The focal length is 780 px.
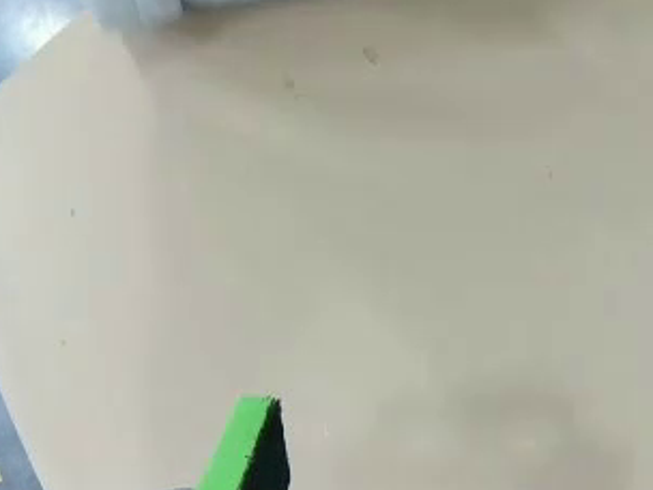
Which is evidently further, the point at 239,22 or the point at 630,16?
the point at 239,22

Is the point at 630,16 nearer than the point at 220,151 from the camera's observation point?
Yes

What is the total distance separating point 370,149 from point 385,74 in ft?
0.161

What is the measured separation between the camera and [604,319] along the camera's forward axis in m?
0.412

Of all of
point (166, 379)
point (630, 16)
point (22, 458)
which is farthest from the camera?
point (22, 458)

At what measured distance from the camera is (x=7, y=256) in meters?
0.574

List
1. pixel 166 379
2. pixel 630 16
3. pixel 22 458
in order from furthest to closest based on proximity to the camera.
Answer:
pixel 22 458 > pixel 166 379 > pixel 630 16

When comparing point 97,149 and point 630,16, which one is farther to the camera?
point 97,149

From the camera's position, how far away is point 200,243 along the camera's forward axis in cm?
51.1

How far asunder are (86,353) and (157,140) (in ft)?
0.525

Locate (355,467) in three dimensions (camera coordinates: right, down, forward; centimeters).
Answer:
(1.7, 13.4, 45.6)

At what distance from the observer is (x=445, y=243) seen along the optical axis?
0.450 meters

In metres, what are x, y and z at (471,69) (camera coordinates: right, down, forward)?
(0.088, -0.105, 0.456)

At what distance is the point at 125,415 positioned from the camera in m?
0.519

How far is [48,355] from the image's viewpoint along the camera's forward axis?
1.801ft

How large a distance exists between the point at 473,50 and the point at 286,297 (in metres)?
0.191

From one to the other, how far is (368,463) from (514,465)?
8.7 cm

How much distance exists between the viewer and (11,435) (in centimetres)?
164.7

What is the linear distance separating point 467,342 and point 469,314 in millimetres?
16

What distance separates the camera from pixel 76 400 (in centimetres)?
53.5

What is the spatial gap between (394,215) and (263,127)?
0.109 meters

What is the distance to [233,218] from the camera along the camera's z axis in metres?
0.504

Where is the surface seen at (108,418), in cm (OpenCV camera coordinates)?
(-15.2, 12.3, 52.4)
